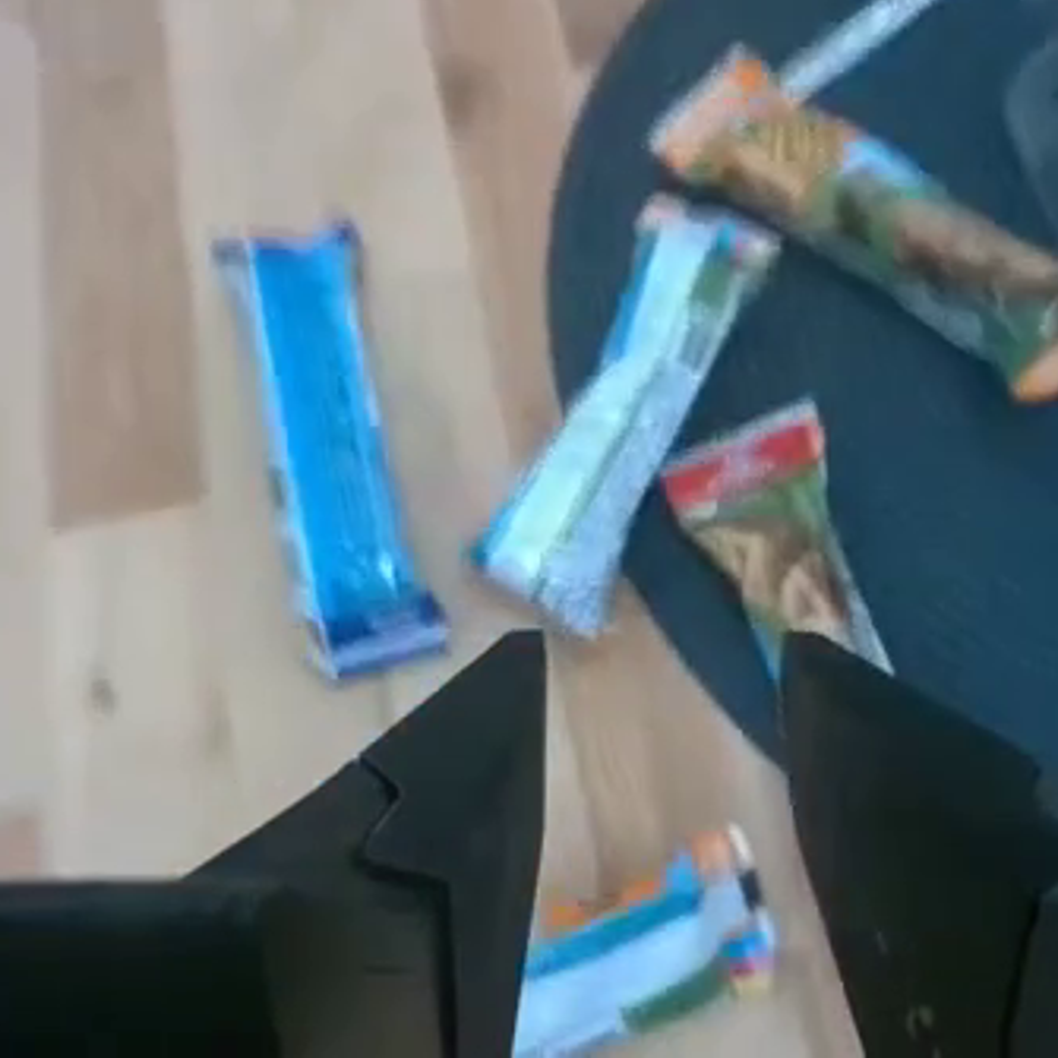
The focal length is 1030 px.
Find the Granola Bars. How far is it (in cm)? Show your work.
Position in the image: (320, 440)
Opposite edges: (270, 464), (387, 436)
Span in the image = sqrt((387 - 270)^2 + (464 - 436)^2) = 120 px
True span: about 3.1 cm
Distance from the camera = focal length * true span / span in the image = 1030 * 3.1 / 120 = 26.6 cm
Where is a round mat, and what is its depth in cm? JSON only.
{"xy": [1040, 617], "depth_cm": 25.4}
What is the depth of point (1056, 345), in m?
0.255
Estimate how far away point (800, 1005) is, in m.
0.233
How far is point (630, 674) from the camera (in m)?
0.262
